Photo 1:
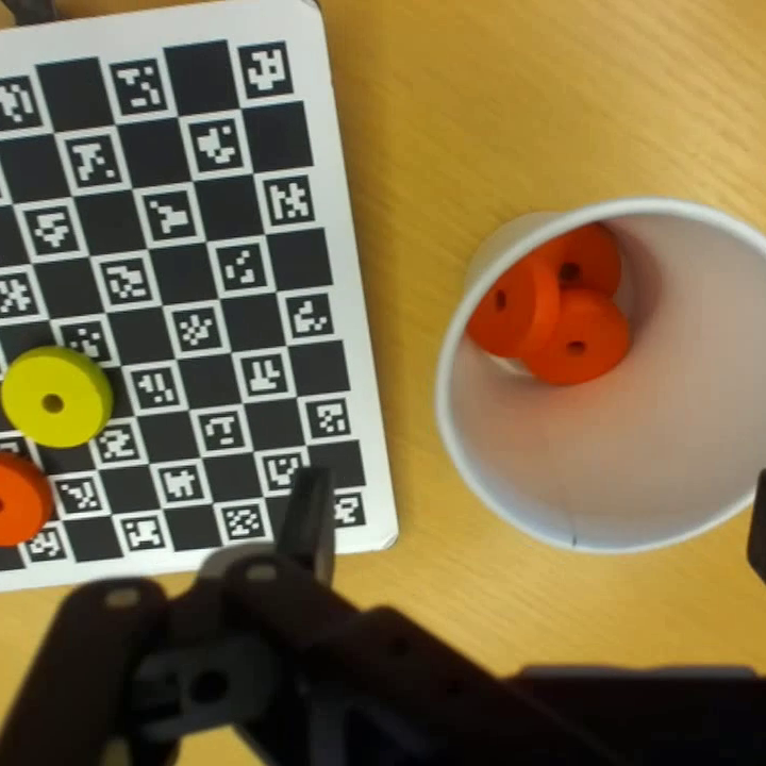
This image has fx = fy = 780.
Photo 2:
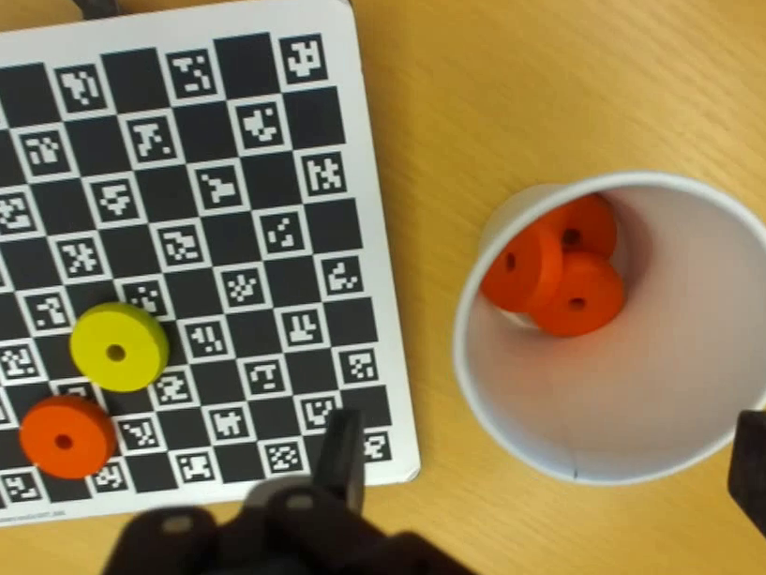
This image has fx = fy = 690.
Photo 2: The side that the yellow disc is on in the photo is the left.
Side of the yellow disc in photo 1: left.
